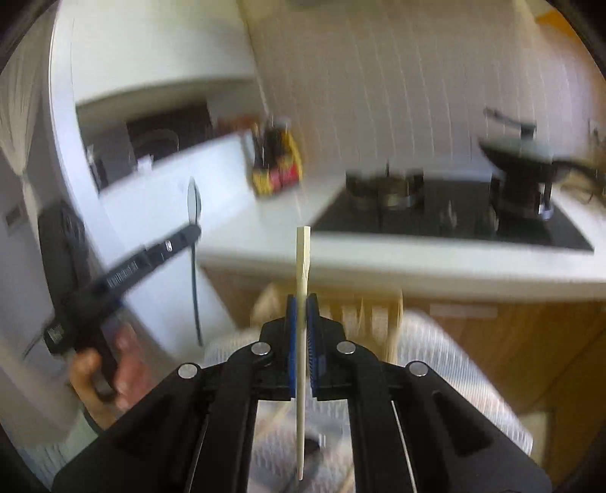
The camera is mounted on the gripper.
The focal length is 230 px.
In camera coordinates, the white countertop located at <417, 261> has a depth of 14 inches.
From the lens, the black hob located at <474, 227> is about 15 inches away.
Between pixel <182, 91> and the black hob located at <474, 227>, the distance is 40 inches.
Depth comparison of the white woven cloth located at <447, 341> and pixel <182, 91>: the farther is pixel <182, 91>.
